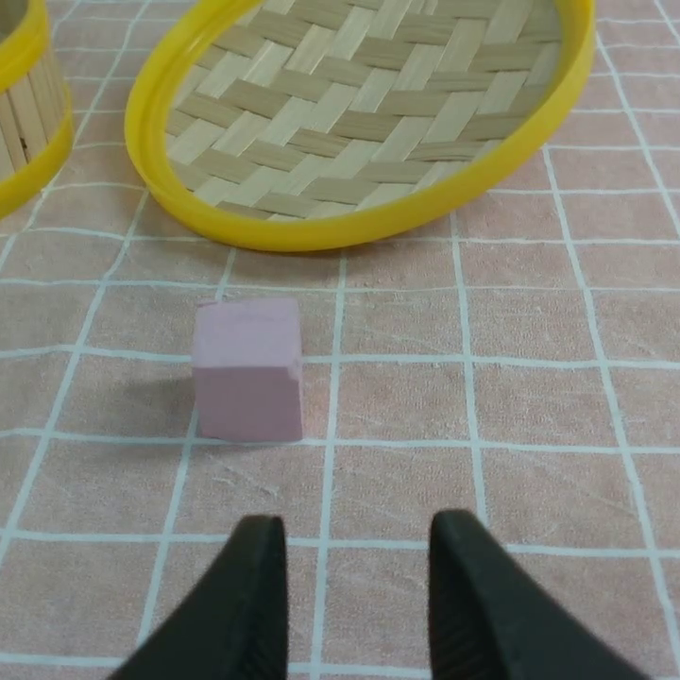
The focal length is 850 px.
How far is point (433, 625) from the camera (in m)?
0.112
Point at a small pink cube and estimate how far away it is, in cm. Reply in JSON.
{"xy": [249, 329], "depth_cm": 27.9}
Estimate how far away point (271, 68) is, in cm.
45.3
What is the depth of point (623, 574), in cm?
24.6
